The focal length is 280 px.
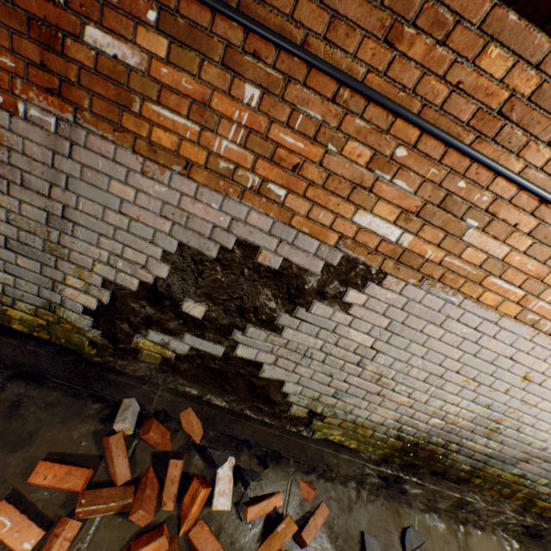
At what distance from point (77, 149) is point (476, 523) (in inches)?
176

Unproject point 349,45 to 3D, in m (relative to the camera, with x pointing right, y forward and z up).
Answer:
(0.33, 1.21, 1.01)

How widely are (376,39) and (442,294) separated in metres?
1.46

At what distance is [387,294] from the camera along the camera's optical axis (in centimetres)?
179

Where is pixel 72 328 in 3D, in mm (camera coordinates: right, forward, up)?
(-1488, 2021, -389)

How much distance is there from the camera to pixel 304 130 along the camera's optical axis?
4.60 feet

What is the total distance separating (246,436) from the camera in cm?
229

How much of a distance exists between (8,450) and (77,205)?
1646 millimetres

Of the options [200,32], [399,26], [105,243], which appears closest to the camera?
[399,26]

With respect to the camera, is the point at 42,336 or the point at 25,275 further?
the point at 42,336

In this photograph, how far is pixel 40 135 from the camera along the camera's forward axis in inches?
58.2

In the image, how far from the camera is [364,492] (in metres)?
2.42

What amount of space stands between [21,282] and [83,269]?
0.48m

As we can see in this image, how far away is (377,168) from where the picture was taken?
1.47 metres

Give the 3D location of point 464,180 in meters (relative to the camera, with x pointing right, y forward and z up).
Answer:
(1.00, 1.46, 0.50)

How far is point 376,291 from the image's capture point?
1785mm

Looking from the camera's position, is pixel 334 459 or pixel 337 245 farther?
pixel 334 459

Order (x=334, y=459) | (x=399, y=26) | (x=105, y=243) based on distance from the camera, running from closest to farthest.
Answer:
(x=399, y=26)
(x=105, y=243)
(x=334, y=459)

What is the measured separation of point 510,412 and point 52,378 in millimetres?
3616

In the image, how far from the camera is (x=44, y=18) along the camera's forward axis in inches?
49.3

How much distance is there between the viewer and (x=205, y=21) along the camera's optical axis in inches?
47.9

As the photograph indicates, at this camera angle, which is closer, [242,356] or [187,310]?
[187,310]

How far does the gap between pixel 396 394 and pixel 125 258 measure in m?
2.24
